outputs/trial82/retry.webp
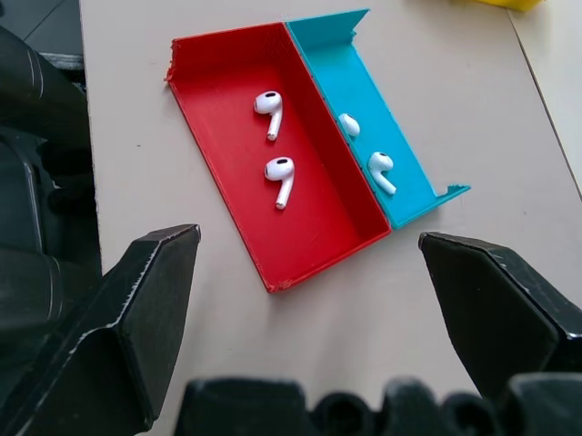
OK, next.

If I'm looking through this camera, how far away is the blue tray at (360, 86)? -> 265 mm
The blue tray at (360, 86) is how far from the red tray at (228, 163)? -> 121 mm
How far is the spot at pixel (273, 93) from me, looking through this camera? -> 227 mm
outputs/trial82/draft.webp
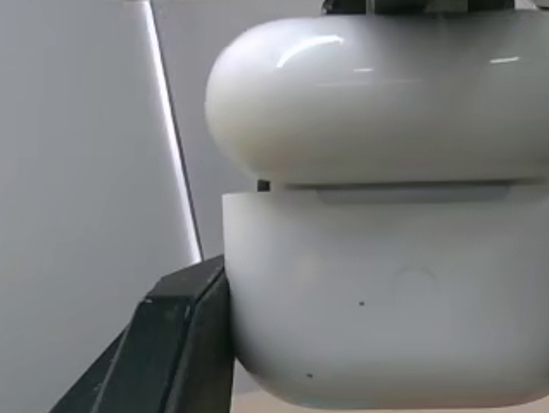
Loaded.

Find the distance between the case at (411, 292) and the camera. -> 82 mm
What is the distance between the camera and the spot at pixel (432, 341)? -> 80 mm
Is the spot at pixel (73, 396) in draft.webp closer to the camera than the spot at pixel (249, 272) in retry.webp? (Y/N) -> Y
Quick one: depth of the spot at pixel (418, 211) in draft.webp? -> 83 mm
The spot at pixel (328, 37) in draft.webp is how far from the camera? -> 78 mm
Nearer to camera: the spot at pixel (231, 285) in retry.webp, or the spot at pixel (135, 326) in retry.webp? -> the spot at pixel (135, 326) in retry.webp
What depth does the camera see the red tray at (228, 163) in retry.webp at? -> 214 mm
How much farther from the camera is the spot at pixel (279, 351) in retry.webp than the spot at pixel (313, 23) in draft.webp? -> 108 mm
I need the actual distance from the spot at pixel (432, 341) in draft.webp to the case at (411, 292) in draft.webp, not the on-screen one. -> 6 mm
